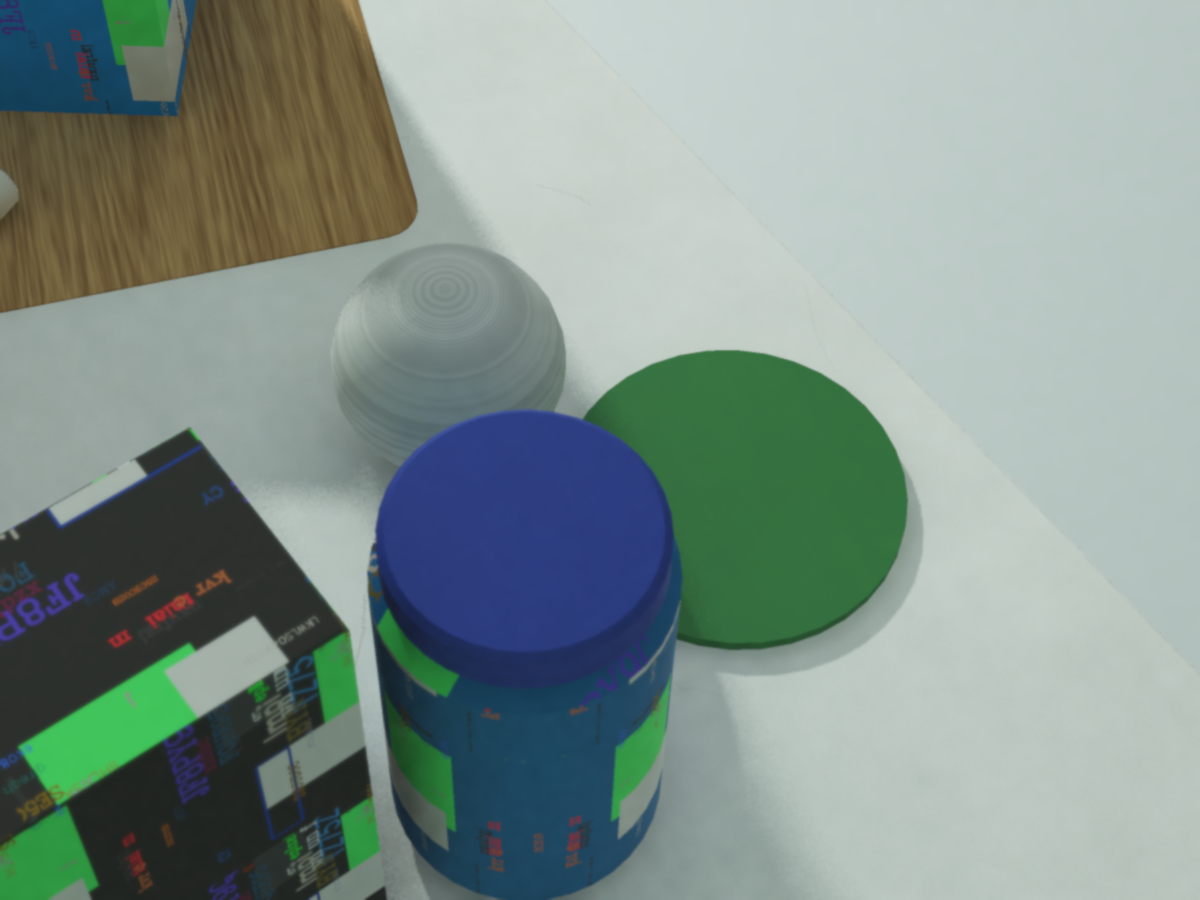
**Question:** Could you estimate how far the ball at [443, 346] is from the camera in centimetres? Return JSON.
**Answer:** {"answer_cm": 61.5}

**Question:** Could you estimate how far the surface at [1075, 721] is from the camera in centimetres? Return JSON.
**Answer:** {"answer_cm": 62.7}

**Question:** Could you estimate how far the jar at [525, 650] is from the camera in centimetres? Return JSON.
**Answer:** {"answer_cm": 48.7}

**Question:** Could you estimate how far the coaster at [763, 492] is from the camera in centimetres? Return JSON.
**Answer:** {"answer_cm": 66.1}

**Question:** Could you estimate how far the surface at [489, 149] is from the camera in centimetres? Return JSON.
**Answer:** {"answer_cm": 73.6}

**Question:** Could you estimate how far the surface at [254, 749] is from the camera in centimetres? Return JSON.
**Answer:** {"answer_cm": 45.7}

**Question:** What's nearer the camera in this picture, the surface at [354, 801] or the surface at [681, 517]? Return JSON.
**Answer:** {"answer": "surface at [354, 801]"}

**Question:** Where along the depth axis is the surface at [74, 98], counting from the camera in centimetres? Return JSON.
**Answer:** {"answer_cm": 73.2}

